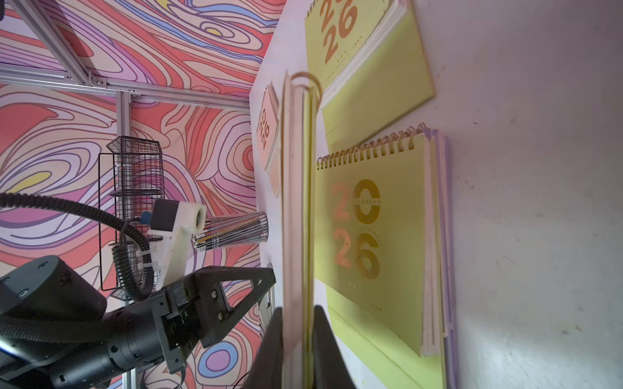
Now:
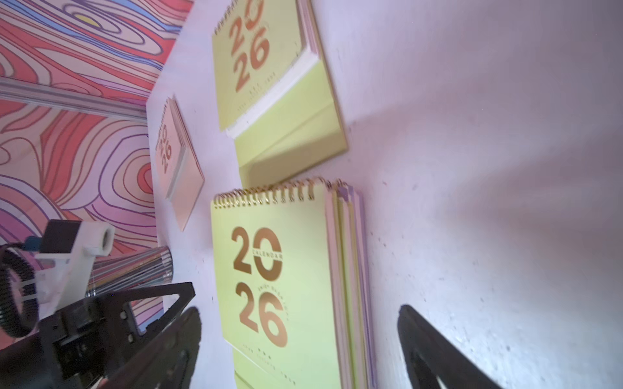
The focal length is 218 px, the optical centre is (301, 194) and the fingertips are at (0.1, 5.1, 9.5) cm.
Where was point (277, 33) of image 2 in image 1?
out of view
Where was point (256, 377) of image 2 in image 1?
[345, 308]
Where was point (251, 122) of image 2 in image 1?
[338, 88]
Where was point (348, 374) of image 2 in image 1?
[431, 298]
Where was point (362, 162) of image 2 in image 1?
[450, 106]
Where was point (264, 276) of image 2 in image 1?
[362, 220]
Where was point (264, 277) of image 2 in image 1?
[362, 222]
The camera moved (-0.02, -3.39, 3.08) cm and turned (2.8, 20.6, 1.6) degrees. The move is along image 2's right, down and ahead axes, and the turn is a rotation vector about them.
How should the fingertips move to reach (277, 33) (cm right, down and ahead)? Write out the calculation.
Match in image 1: out of view, so can't triangulate
Depth ≈ 20.4 cm
Right of the camera ≈ -2.2 cm
Down from the camera ≈ -14.0 cm
Offset = (right, down, depth) - fingertips = (-2.2, -14.0, 20.4) - (0.1, 5.1, 9.5) = (-2.3, -19.1, 10.9) cm
Would closing now pinch that exact spot? no
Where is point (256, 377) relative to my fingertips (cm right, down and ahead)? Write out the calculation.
Match in image 1: (345, 308)
Lens distortion: small
Without the rotation = (345, 308) rotated by (-2.8, -20.6, -1.6) degrees = (269, 321)
Parallax in y = 321 - 377 = -56 px
Pixels from centre = 321 - 194 = 127 px
Depth = (focal length * move down - pixels from centre * move ahead) / parallax = (218 * (-3.39) - 127 * 3.08) / (-56) = (-739.02 - 391.16) / (-56) = -1130.18 / (-56) = 20.2 cm
Right of the camera ≈ -4.2 cm
Down from the camera ≈ 15.9 cm
Offset = (right, down, depth) - fingertips = (-4.2, 15.9, 20.2) - (0.1, 5.1, 9.5) = (-4.3, 10.8, 10.7) cm
Would closing now pinch that exact spot? no
